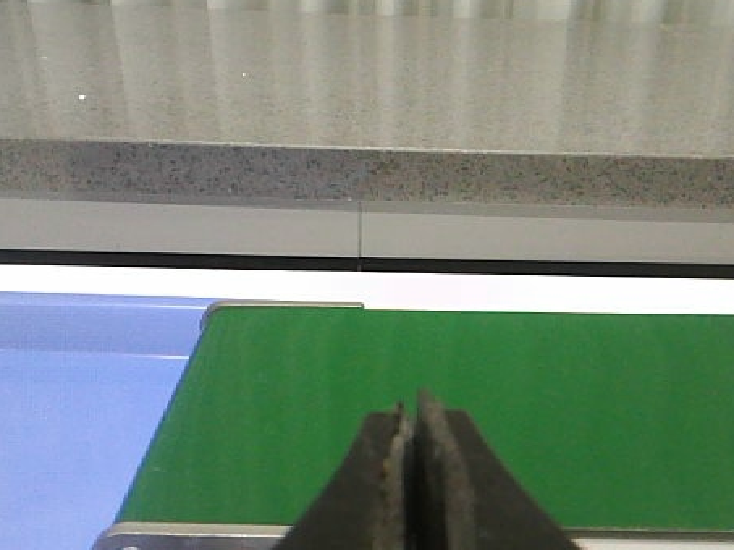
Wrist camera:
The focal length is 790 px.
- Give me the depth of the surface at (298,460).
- 293 millimetres
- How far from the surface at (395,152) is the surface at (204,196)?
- 141 millimetres
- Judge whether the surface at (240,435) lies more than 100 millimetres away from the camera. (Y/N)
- Y
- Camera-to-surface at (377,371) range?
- 345 millimetres
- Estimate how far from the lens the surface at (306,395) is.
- 329 millimetres
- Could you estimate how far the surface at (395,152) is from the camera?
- 547 millimetres
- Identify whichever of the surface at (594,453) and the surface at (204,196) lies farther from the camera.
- the surface at (204,196)
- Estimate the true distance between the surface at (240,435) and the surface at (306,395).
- 35 millimetres
